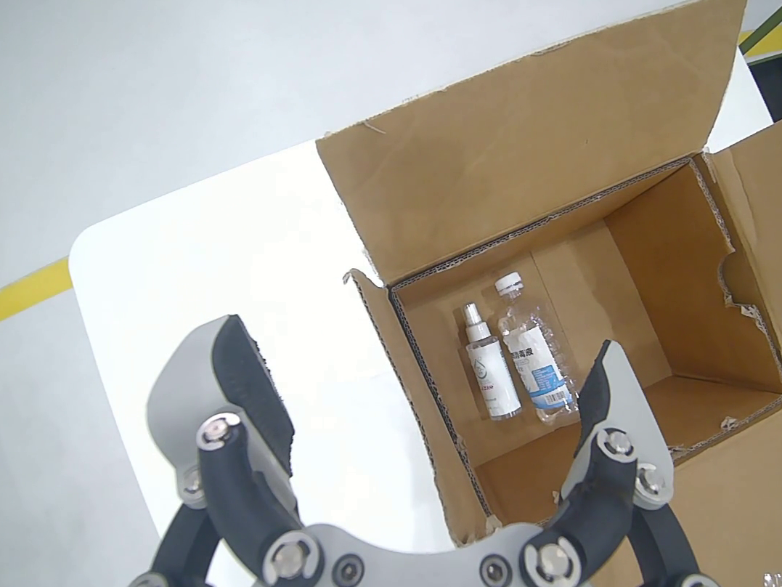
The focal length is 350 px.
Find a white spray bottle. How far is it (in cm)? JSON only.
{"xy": [490, 367], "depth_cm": 39.9}
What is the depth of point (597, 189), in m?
0.282
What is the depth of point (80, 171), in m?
1.042
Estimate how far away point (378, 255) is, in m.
0.255
